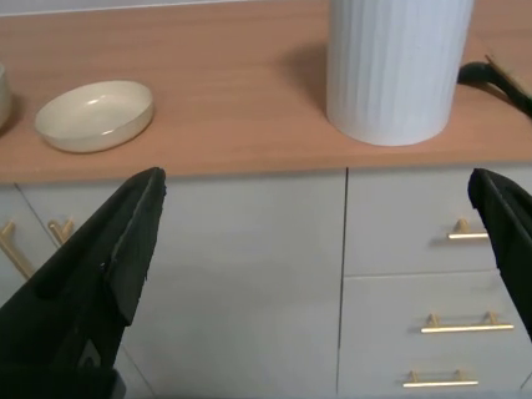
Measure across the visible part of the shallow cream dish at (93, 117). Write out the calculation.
Actual size ≈ 12.6 cm
Edge pixels: (41, 135), (152, 98)
Apparent size = √((152 − 41)² + (135 − 98)²) = 117 px
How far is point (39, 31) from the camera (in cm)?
71.7
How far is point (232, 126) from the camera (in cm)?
47.5
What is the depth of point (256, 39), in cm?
64.1
